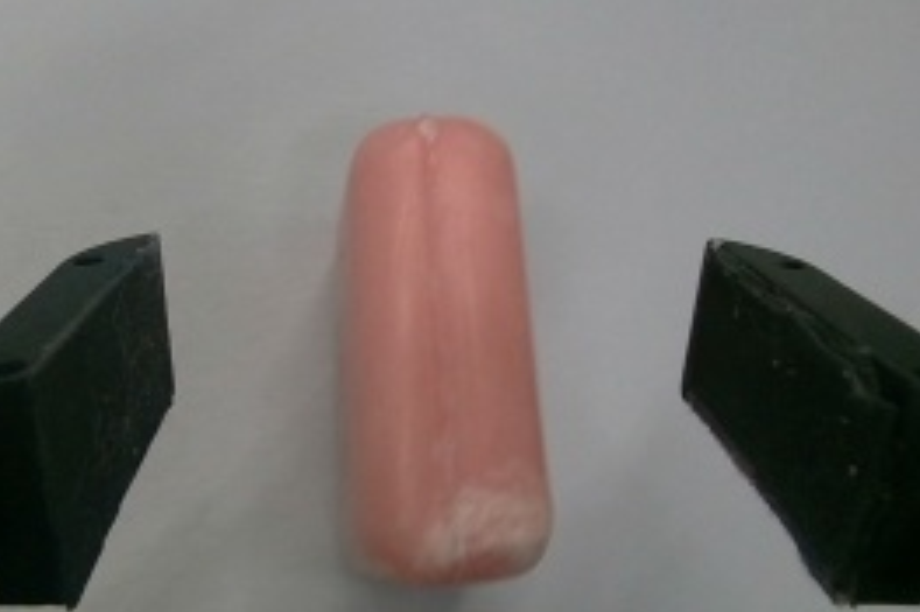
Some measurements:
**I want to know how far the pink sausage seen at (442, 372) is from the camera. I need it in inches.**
4.5 in

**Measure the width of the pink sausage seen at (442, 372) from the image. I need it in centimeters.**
3.1 cm

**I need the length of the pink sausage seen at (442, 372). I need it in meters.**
0.075 m

